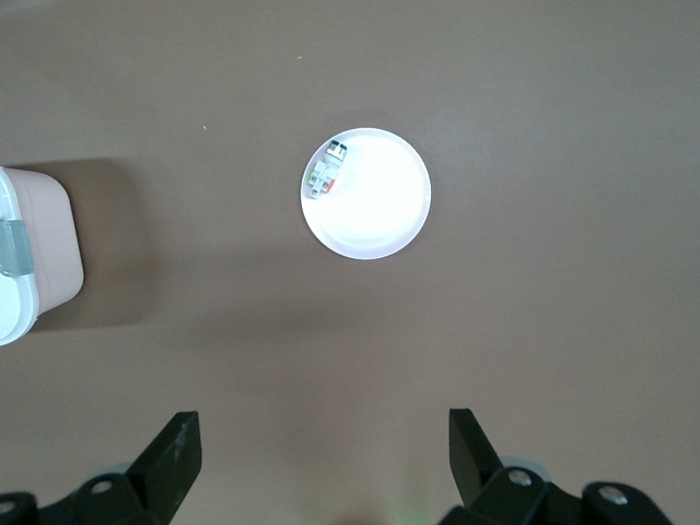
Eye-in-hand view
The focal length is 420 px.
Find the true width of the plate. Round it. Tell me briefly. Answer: roughly 18cm
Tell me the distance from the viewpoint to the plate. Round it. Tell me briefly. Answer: Maybe 62cm.
